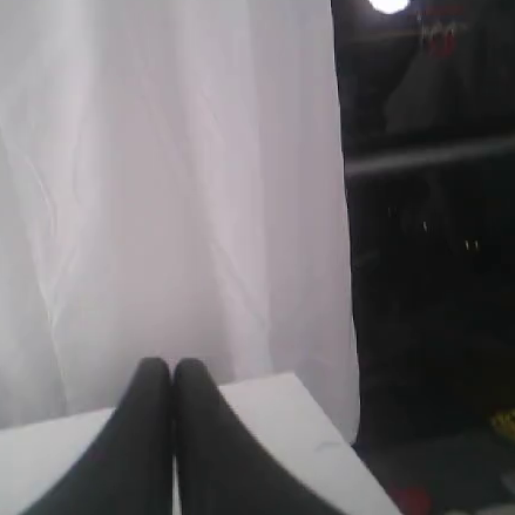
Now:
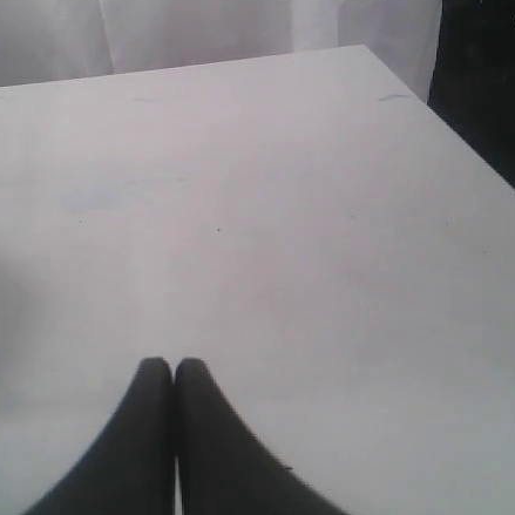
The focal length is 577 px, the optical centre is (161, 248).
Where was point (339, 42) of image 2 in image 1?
[271, 371]
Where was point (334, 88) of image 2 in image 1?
[273, 432]
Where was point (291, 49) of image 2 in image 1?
[229, 379]
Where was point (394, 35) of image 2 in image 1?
[317, 362]
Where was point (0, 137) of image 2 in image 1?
out of view
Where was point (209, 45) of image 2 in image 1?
hidden
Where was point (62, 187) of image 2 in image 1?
out of view
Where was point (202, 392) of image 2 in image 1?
on the gripper
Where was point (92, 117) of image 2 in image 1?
[46, 478]
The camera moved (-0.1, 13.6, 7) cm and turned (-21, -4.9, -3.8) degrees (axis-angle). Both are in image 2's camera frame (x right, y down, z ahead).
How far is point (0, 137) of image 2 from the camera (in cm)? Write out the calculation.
In image 1: out of view, so can't triangulate
Depth ≈ 59.5 cm
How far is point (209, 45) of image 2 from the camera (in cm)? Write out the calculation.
In image 1: hidden, so can't triangulate
Depth ≈ 70.5 cm
